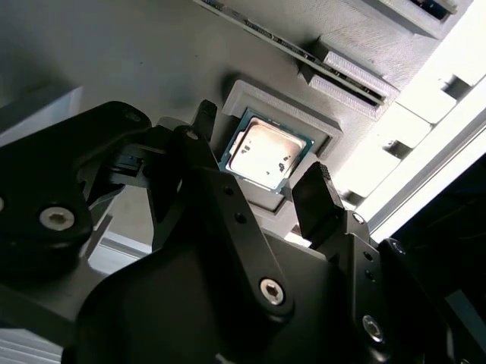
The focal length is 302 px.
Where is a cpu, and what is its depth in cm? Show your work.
Pixel: (264, 149)
Edge pixels: (232, 137), (295, 169)
Span in pixels = √((295 - 232)² + (169 - 137)²) = 71 px
True span ≈ 3.7 cm
Distance from the camera = focal length · true span / span in pixels = 302 · 3.7 / 71 = 15.7 cm
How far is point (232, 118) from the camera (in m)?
0.15
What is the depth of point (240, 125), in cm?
14.6
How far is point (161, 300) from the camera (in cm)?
6.0
